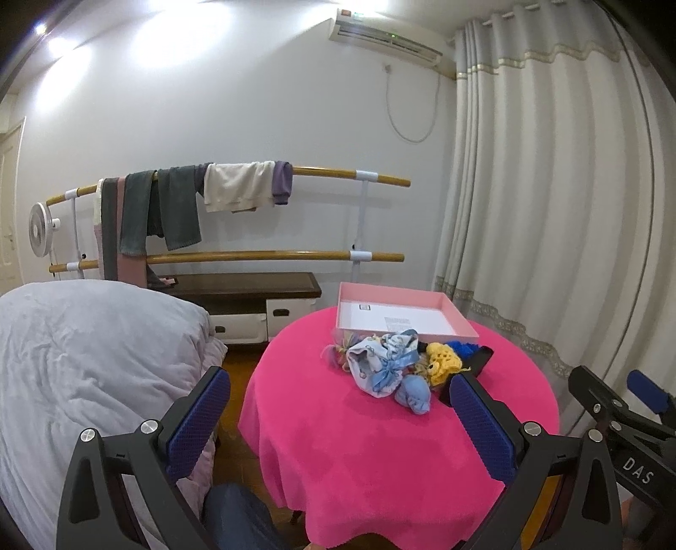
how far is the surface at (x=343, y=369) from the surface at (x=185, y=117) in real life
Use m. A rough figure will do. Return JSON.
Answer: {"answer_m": 1.9}
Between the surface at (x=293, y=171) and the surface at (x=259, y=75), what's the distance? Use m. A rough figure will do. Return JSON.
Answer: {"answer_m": 0.9}
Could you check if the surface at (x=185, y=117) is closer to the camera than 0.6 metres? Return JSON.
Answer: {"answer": false}
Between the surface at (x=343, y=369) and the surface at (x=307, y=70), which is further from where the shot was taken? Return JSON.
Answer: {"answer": "surface at (x=307, y=70)"}
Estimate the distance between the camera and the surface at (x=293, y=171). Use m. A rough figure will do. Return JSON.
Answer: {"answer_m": 1.4}
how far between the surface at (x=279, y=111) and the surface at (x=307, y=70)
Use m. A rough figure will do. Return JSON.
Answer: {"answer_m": 0.4}
